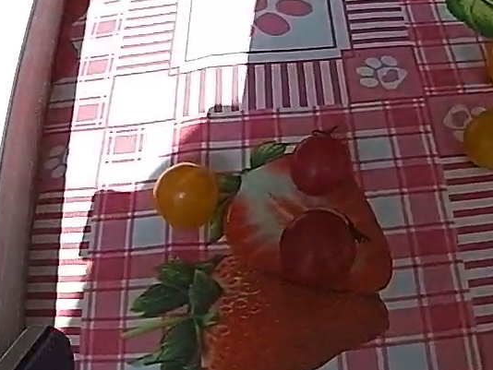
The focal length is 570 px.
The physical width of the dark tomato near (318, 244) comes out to 23 mm.
